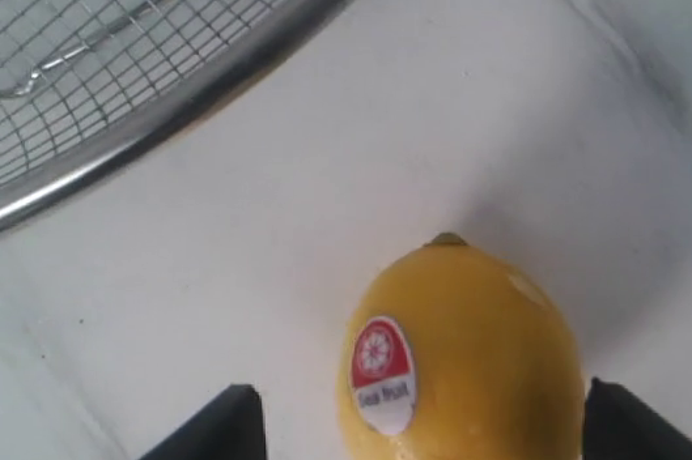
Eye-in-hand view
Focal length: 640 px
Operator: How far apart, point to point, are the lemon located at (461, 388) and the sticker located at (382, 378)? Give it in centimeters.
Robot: about 1.6cm
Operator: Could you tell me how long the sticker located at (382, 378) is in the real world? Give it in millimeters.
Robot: about 23mm
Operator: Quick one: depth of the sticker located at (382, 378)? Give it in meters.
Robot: about 0.127m
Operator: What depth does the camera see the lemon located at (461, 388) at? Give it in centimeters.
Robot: about 12.2cm
